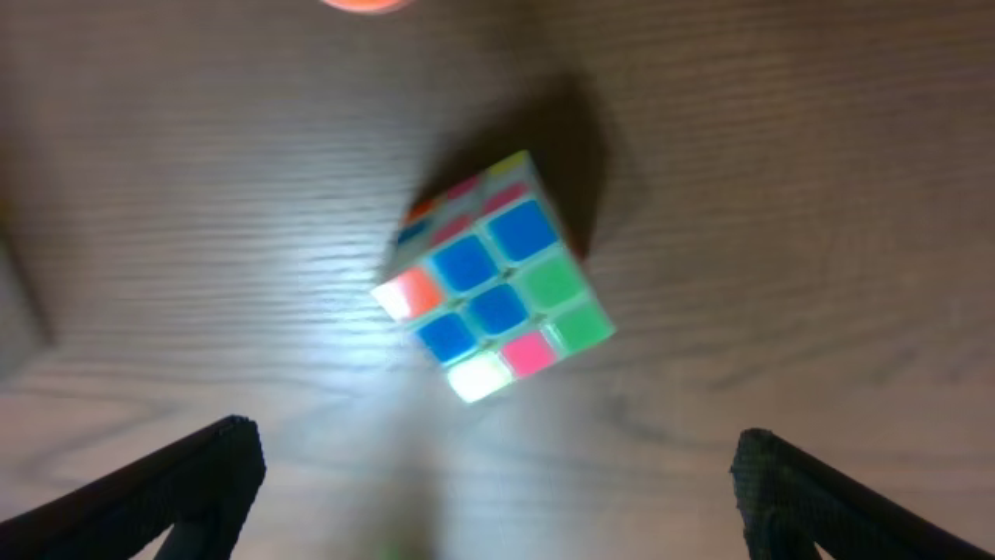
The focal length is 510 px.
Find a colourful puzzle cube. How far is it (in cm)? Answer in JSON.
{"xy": [485, 288], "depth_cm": 15.3}
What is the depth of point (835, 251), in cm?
20.8
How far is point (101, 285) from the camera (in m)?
0.22
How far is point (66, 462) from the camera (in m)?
0.27
